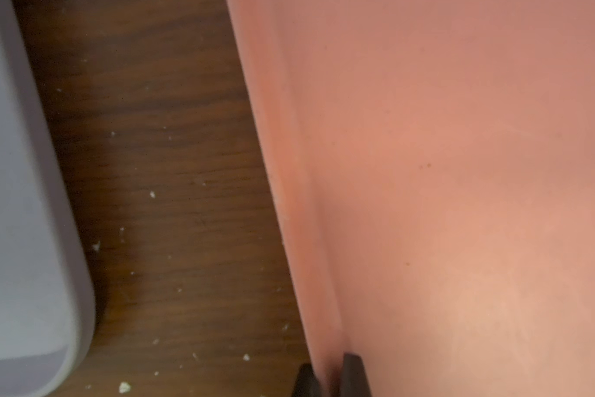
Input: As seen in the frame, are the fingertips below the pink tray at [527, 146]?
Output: yes
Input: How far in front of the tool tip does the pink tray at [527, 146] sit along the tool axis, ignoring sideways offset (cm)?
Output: roughly 1.6 cm
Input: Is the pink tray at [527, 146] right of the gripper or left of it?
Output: right
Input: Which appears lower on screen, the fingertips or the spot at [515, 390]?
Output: the spot at [515, 390]
